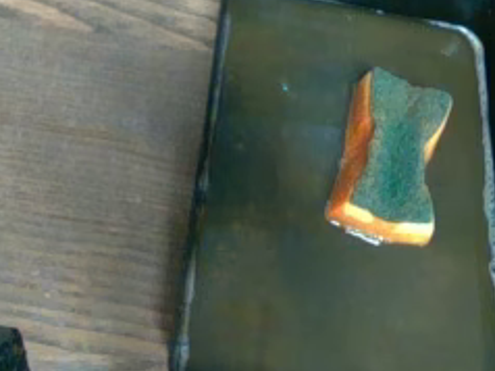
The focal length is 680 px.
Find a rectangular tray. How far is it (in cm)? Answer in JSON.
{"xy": [350, 336], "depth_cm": 34.9}
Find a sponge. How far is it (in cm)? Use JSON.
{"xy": [379, 207], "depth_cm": 35.5}
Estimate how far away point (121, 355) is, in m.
0.323
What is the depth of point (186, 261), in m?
0.347
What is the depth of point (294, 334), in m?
0.343
